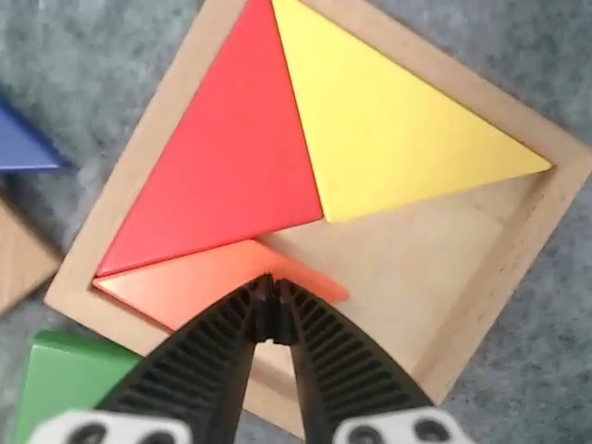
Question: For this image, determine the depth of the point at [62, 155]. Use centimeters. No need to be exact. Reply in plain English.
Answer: In this image, the depth of the point at [62, 155] is roughly 12cm.

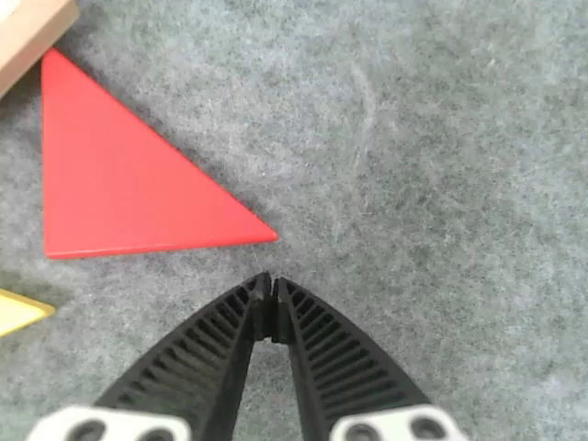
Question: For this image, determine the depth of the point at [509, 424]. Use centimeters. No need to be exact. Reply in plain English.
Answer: In this image, the depth of the point at [509, 424] is roughly 14cm.

